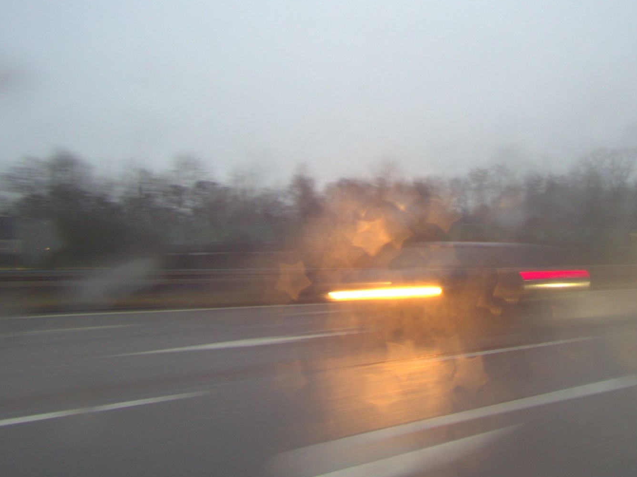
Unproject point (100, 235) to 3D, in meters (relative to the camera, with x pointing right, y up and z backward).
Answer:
(-11.68, 0.16, -26.61)

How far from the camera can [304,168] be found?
137ft

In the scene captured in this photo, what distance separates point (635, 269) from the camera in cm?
1606

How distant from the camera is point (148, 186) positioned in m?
39.1

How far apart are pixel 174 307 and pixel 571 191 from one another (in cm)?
3647

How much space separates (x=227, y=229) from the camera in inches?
1638

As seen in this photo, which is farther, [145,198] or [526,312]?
[145,198]

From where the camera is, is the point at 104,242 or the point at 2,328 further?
the point at 104,242

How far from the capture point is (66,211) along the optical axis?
27554mm

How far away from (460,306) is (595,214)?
1367 inches

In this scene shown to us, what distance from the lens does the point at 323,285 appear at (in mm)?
11876

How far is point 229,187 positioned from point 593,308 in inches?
1419

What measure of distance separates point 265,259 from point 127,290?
293 cm

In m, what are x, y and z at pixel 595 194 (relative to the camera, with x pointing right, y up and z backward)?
(22.44, 3.40, -35.87)

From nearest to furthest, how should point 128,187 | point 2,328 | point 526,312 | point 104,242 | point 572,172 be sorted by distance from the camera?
point 526,312 → point 2,328 → point 104,242 → point 572,172 → point 128,187

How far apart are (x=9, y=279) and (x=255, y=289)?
4.73 meters

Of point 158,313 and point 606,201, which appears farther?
point 606,201

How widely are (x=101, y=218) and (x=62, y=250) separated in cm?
349

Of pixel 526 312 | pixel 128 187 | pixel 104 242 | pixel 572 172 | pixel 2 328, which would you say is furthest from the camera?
pixel 128 187

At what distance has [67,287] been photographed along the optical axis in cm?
998

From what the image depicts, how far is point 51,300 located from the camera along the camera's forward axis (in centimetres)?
946

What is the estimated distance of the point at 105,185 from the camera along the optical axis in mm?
39381

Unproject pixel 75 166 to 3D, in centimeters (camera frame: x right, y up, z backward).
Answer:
(-1968, 570, -4044)
